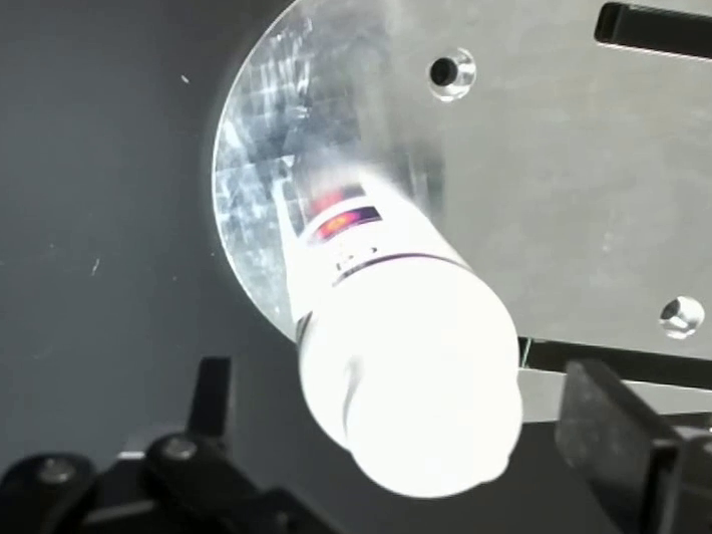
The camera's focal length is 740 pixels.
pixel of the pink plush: Can't see any pink plush.
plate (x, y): (575, 194)
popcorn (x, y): No popcorn in view.
